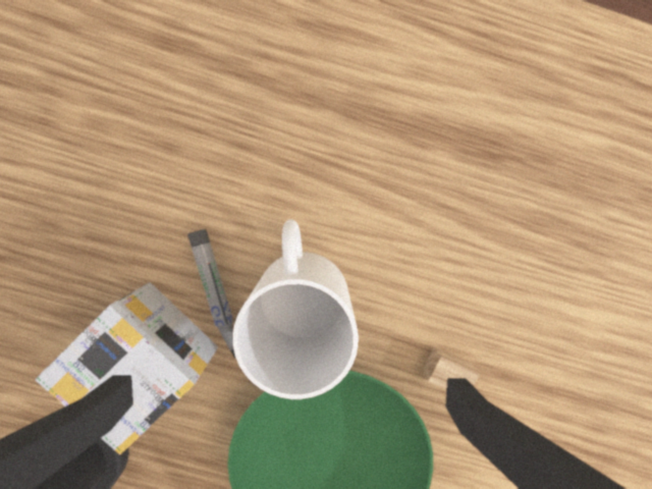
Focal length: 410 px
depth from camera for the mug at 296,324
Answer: 403 mm.
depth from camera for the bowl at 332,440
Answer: 422 mm.
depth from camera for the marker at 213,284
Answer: 383 mm.
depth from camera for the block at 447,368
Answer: 390 mm.
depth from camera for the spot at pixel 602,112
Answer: 380 mm.
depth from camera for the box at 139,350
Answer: 328 mm.
